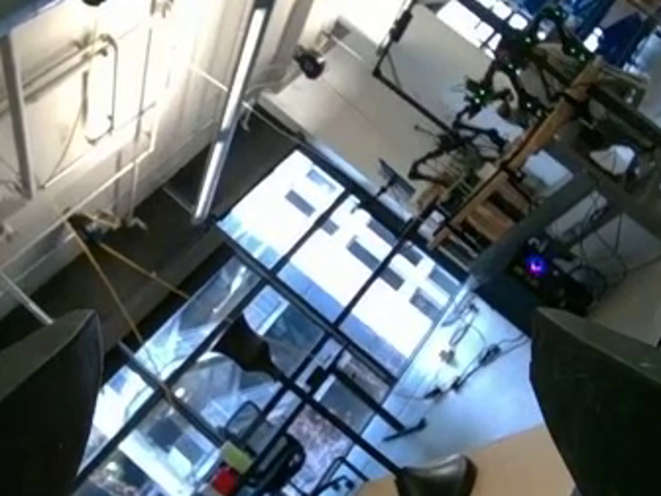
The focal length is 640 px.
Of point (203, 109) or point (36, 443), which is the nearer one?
point (36, 443)

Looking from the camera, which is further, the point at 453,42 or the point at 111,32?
the point at 453,42

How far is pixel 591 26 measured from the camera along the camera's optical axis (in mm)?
4887

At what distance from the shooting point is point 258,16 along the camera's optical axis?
384.5 cm

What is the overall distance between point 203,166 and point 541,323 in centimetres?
510.7

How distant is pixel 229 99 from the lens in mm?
4365

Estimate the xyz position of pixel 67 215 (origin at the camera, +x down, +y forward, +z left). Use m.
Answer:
(-0.224, 4.260, 1.817)

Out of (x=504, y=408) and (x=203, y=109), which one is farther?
(x=203, y=109)

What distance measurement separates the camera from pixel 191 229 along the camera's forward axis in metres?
4.935

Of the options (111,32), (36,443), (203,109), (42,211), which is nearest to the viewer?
(36,443)

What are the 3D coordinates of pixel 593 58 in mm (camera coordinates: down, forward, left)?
(-1049, 3649, -1436)

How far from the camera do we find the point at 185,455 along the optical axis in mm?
4258

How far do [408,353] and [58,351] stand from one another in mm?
4769

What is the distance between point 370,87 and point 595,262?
2.188 m

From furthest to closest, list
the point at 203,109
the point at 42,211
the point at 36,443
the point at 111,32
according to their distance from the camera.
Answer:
1. the point at 203,109
2. the point at 42,211
3. the point at 111,32
4. the point at 36,443

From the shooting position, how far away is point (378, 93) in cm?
499.0

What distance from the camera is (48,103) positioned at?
132.34 inches

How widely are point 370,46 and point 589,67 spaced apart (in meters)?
1.943

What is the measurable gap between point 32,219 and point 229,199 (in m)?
1.548

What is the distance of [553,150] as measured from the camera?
3500 millimetres

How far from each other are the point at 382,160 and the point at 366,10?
3.936 feet

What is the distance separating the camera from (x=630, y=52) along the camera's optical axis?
5.097 m

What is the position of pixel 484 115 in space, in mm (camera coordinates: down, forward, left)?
(-772, 3795, -882)
